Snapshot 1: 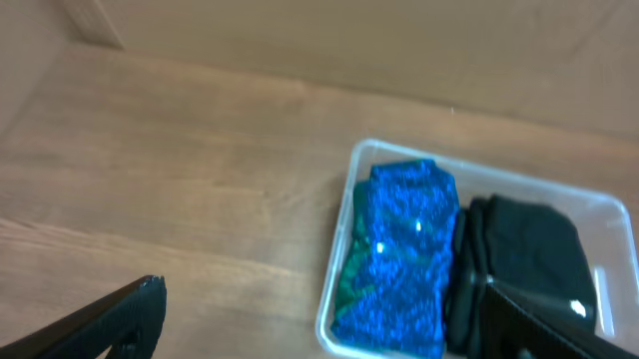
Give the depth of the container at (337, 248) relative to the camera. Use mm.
398 mm

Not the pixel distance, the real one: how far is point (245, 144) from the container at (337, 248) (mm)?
299 mm

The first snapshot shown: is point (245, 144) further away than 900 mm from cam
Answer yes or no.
No

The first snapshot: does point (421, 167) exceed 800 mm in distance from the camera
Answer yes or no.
No

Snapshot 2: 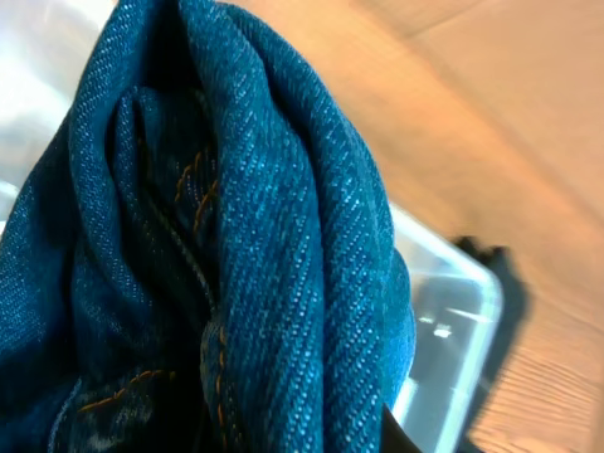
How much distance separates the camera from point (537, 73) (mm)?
464 mm

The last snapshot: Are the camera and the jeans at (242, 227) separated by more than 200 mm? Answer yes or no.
No

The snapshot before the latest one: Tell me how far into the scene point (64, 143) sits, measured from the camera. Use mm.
574 mm

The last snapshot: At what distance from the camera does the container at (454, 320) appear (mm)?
328 mm

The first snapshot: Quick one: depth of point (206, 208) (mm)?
543 mm

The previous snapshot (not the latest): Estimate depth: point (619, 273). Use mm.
425 mm

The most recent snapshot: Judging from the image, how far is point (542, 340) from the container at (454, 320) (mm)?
439 mm

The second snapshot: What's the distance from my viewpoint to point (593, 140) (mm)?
568 mm

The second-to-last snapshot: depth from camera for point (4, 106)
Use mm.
569 mm

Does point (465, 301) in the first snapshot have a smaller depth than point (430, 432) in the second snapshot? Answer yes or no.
No

